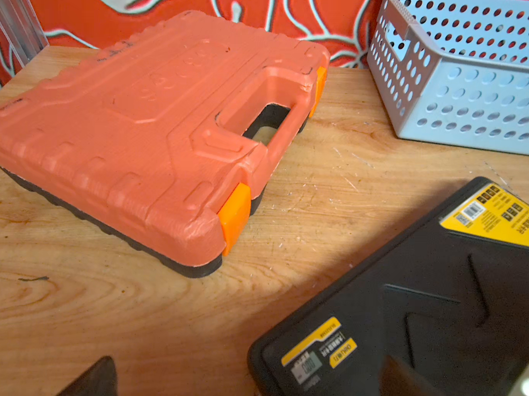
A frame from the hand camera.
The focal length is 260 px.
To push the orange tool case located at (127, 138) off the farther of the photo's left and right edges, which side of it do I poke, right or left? Left.
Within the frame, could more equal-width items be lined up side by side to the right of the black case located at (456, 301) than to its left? No.
